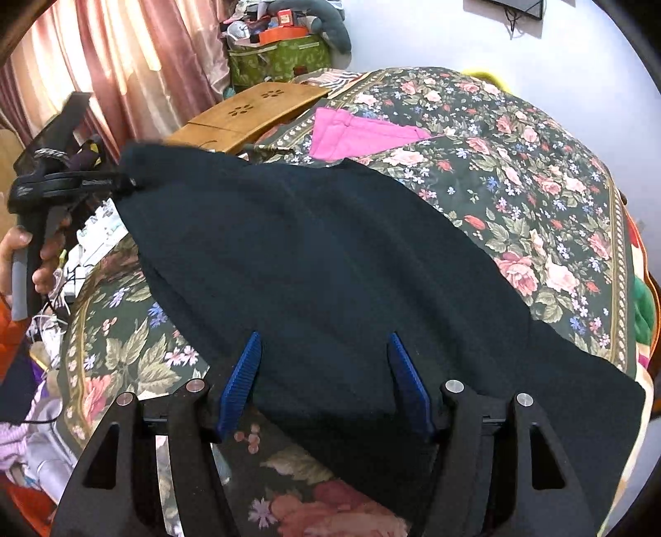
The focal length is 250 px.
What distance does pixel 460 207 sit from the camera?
26.6 cm

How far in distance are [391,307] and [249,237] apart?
0.111m

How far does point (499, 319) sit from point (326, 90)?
790mm

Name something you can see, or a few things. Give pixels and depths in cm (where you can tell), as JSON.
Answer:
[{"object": "floral bedspread", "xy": [537, 198]}, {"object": "wooden lap table", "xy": [256, 112], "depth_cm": 59.4}, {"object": "folded pink garment", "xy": [355, 132], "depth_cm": 42.9}]

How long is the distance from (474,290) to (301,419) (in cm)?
14.7

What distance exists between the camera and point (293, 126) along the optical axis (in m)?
0.457

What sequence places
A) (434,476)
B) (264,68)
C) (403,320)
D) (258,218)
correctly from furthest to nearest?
(264,68) → (258,218) → (403,320) → (434,476)

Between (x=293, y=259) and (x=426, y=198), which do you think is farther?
(x=426, y=198)

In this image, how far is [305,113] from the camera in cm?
48.8

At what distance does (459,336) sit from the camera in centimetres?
13.5

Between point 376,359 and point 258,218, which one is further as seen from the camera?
point 258,218

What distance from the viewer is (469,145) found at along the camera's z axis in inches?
12.00

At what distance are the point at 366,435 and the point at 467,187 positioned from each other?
0.303m

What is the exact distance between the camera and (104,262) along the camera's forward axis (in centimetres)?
27.4

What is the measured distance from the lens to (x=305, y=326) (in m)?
0.135

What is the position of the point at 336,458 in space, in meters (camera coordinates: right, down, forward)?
(0.006, 0.080, 0.090)

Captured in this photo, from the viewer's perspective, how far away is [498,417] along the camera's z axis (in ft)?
0.190

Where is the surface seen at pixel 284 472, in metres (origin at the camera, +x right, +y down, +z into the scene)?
(-0.017, 0.087, 0.086)
